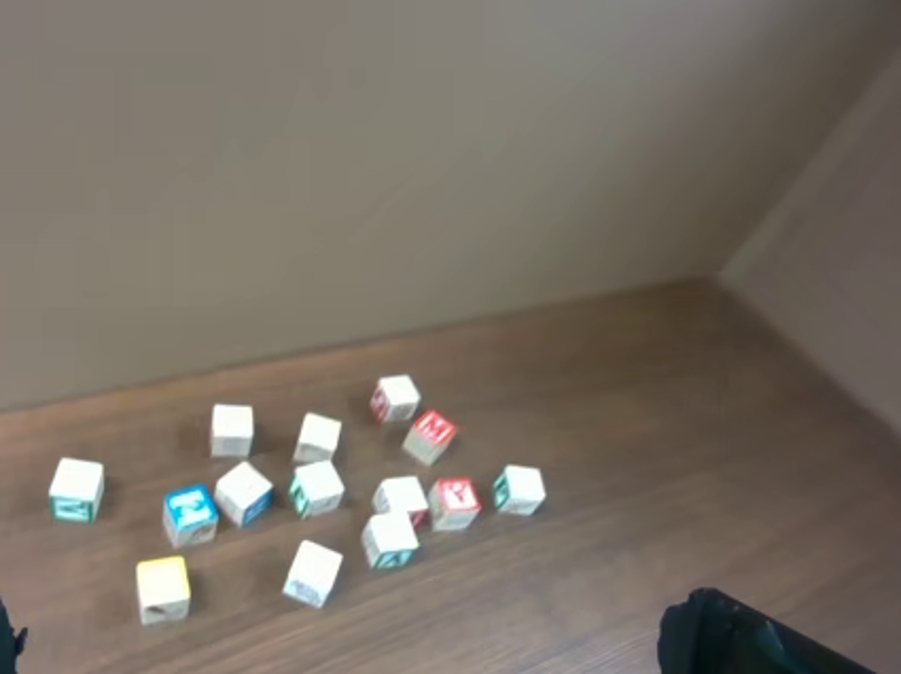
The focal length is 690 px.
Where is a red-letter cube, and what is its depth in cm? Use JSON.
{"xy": [454, 501], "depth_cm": 54.1}
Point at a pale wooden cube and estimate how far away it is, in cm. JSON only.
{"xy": [316, 562], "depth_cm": 47.7}
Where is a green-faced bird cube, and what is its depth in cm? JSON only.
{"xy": [77, 486], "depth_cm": 47.3}
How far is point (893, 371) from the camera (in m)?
0.79
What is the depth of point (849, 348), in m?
0.83
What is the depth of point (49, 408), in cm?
54.8
